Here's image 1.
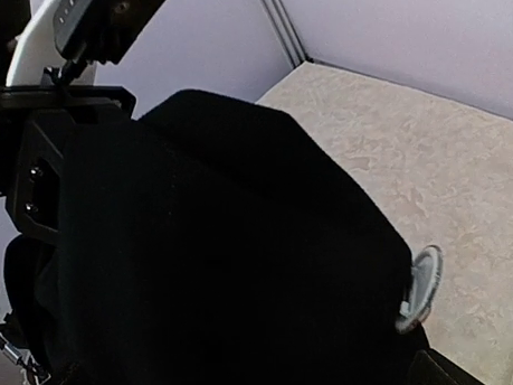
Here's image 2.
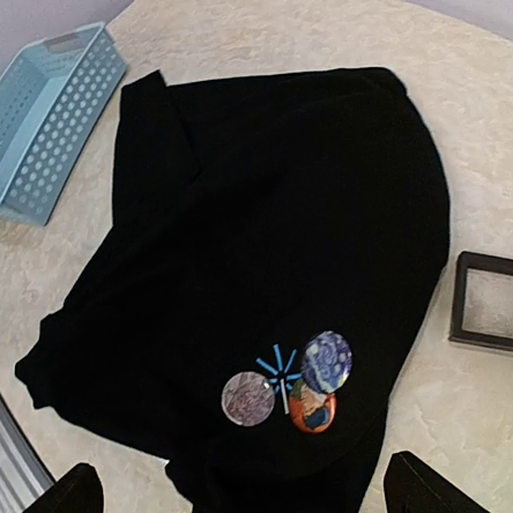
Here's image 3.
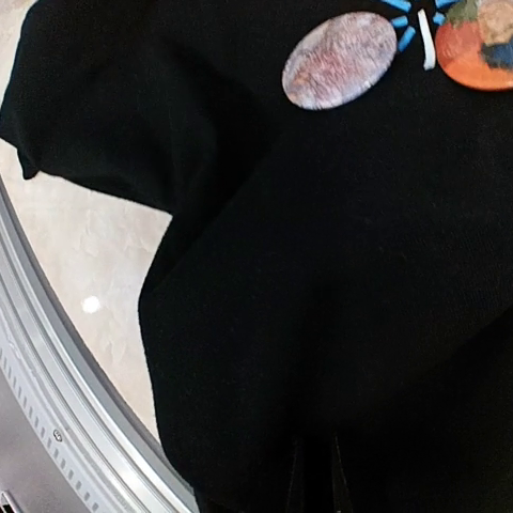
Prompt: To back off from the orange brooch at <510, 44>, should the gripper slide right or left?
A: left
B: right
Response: A: left

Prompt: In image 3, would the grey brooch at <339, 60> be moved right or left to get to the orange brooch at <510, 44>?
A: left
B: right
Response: B: right

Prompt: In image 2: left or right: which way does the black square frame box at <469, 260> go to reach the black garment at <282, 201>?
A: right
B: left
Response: B: left

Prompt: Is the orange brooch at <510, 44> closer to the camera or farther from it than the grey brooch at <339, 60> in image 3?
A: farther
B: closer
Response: B: closer

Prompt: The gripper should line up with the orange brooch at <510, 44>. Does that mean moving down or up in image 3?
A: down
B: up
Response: B: up

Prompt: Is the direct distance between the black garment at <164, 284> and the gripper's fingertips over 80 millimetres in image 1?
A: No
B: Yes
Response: A: No

